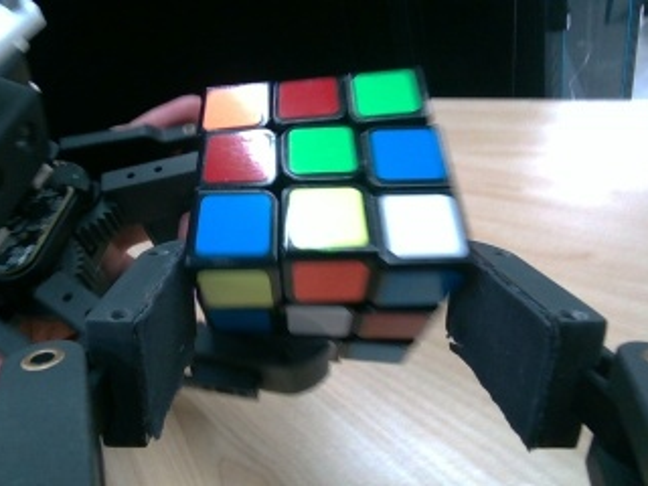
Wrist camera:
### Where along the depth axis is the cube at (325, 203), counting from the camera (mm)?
100mm

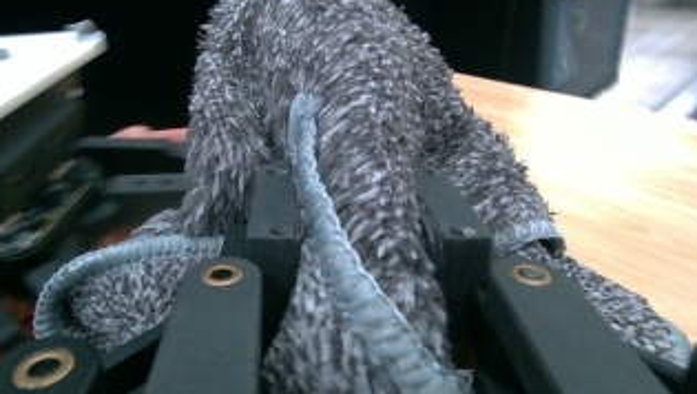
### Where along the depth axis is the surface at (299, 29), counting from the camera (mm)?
129mm

